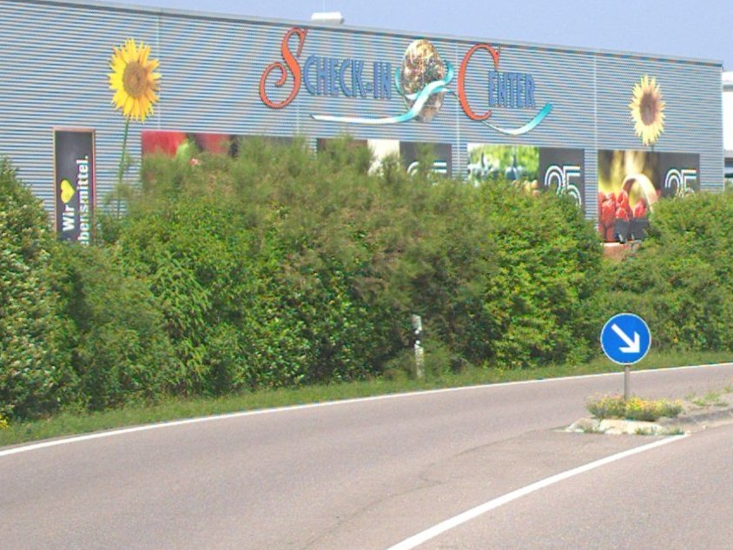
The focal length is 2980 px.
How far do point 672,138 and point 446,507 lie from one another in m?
55.2

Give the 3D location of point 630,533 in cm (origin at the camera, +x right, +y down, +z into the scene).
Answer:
(183, 177, 2054)

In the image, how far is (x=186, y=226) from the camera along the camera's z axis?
38689 mm

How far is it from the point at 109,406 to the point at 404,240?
387 inches

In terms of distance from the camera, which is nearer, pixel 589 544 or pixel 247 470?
pixel 589 544

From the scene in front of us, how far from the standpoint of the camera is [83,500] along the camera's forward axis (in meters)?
22.2

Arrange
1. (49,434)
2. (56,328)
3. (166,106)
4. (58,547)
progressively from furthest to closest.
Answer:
1. (166,106)
2. (56,328)
3. (49,434)
4. (58,547)

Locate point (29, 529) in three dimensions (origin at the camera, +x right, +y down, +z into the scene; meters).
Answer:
(-2.18, 1.64, 19.38)

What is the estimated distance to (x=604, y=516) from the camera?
860 inches

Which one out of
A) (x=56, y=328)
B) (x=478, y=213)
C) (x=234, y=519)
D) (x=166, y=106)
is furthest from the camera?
(x=166, y=106)

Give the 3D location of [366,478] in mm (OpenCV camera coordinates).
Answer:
(-4, 1716, 25258)

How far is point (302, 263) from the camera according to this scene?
4109cm

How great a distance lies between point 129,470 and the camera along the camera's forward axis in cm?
2516

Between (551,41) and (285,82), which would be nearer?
(285,82)

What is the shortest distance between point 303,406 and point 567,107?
36.5 meters

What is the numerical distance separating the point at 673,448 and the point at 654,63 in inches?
1790

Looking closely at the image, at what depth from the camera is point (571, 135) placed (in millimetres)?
72889

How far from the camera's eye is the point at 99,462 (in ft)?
85.9

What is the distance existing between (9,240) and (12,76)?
2607 centimetres

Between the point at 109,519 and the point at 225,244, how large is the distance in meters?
18.1

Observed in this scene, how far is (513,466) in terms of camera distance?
90.5ft

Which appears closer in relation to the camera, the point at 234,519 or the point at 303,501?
the point at 234,519

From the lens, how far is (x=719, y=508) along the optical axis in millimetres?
23096
